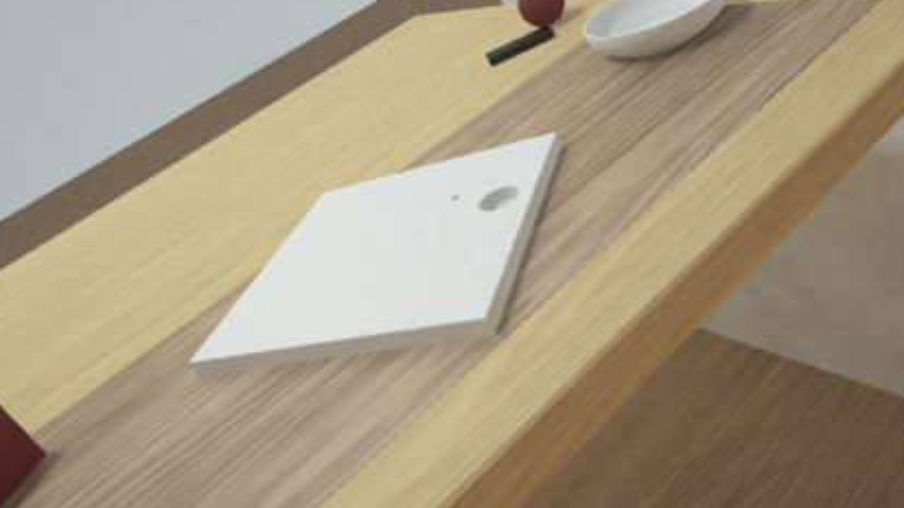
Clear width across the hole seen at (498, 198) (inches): 0.9
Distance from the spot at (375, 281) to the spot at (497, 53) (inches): 12.8
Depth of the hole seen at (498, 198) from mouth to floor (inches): 0.3
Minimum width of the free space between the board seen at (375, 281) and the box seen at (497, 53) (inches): 7.6
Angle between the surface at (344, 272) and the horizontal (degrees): 0
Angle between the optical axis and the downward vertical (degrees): 62
